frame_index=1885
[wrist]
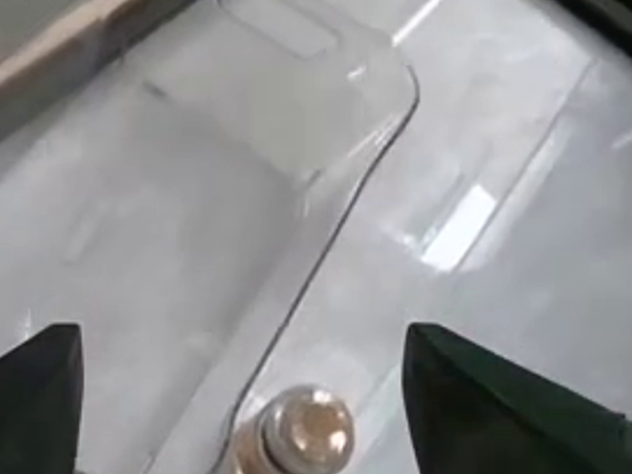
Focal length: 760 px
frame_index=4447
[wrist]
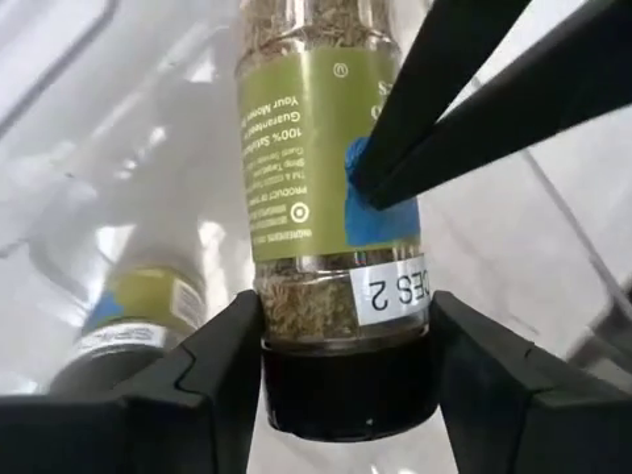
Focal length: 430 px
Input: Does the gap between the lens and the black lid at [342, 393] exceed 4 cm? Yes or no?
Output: yes
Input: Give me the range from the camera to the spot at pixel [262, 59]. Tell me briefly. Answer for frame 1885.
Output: That's 50.0 cm.
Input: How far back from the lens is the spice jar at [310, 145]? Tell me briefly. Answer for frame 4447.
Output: Approximately 8.9 cm.
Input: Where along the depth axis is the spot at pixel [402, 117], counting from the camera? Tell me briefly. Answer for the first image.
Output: About 52.1 cm from the camera.
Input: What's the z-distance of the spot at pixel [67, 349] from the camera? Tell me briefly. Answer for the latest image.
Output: 19.7 cm from the camera.
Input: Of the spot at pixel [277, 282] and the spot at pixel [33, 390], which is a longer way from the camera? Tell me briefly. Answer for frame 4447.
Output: It's the spot at pixel [33, 390].
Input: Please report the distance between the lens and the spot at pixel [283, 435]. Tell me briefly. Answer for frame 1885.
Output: The camera is 31.9 cm from the spot at pixel [283, 435].
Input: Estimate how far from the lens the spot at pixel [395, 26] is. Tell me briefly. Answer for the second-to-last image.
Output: About 56.6 cm.
